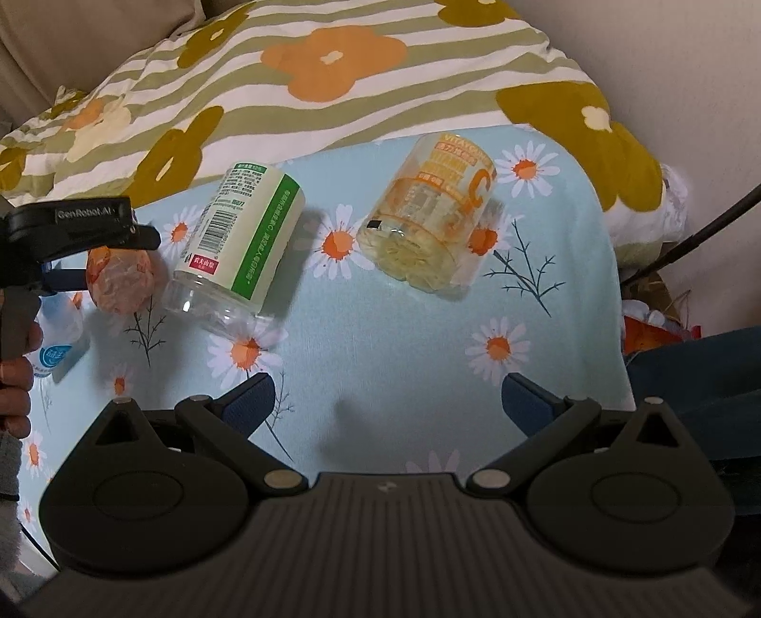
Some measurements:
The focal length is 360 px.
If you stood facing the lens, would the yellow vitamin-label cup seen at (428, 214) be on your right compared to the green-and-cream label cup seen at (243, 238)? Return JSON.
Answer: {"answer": "no"}
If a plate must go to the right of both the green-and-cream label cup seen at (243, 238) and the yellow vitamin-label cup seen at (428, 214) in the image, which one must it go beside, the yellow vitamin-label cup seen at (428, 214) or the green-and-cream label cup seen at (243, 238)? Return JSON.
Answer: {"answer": "the yellow vitamin-label cup"}
